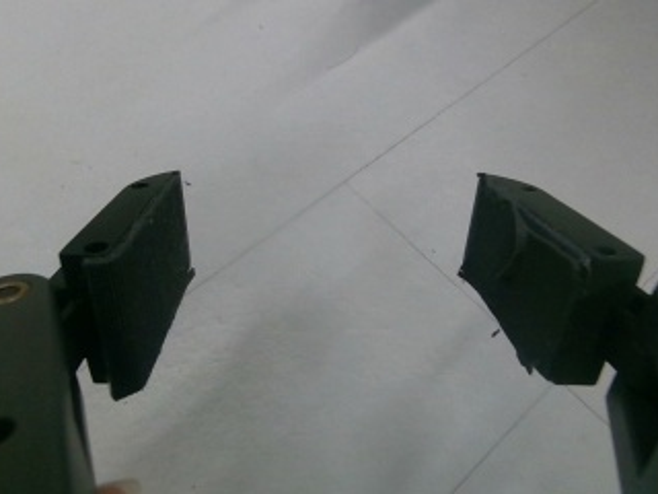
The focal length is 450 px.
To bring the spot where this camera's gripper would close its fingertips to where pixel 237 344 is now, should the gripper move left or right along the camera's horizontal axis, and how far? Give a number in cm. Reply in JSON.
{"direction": "left", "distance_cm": 2.5}

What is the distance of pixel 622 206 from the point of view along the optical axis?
0.162m

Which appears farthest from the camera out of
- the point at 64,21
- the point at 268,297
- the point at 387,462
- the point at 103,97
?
the point at 64,21

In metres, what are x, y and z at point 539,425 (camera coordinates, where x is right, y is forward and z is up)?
(0.058, 0.128, -0.049)

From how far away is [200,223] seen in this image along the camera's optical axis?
15.6 cm

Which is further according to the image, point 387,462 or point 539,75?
point 539,75

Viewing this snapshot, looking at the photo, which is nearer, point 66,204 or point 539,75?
point 66,204

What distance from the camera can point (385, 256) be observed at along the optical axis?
0.151 metres

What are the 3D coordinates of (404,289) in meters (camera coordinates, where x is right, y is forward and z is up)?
(0.024, 0.146, -0.014)

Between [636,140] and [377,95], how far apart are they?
0.326 ft

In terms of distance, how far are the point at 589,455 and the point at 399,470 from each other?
2.01 inches

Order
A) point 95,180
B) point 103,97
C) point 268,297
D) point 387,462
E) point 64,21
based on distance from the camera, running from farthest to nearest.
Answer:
point 64,21 > point 103,97 > point 95,180 > point 268,297 > point 387,462

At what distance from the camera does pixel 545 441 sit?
12.6 cm

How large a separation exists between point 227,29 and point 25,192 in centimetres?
11.5

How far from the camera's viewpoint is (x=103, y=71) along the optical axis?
0.192 m

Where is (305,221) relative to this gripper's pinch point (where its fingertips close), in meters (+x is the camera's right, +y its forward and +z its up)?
(-0.006, 0.049, 0.004)

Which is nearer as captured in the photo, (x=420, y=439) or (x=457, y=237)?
(x=420, y=439)

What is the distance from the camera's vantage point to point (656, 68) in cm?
19.4

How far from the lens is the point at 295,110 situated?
18.2cm

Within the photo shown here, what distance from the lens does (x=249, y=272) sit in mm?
147

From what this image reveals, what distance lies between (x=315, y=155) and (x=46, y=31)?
5.94 inches

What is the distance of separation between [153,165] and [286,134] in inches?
2.09

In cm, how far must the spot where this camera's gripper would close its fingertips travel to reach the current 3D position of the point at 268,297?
4.4

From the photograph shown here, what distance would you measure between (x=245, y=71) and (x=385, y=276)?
0.366 feet

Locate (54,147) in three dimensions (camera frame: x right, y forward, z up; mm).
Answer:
(-110, 170, 40)

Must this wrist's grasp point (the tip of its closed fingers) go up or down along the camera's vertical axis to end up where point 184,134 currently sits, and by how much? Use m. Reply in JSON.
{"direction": "up", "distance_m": 0.040}

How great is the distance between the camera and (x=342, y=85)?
18.9 cm
